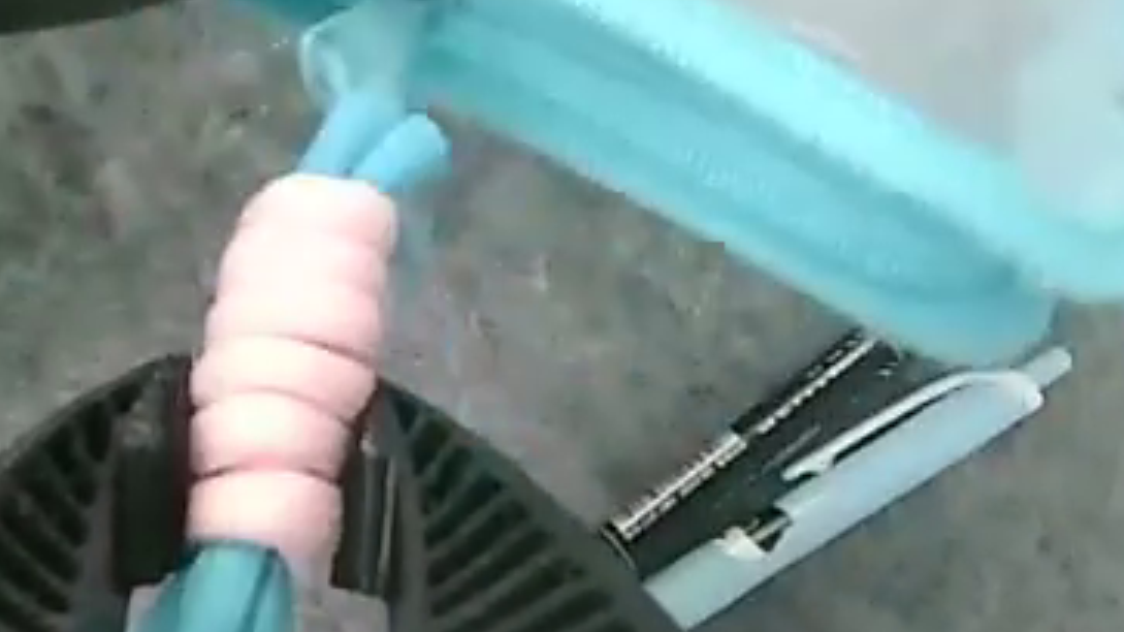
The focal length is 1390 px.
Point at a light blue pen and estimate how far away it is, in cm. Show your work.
Pixel: (874, 463)
Opposite edges: (839, 442), (881, 510)
Size in pixels = sqrt((881 - 839)^2 + (510 - 442)^2) = 80 px
Actual size: about 1.4 cm
Depth = focal length * actual size / size in pixels = 1390 * 1.4 / 80 = 24.3 cm
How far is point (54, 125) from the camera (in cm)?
25.1
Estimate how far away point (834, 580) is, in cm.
26.1
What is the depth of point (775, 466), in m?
0.254
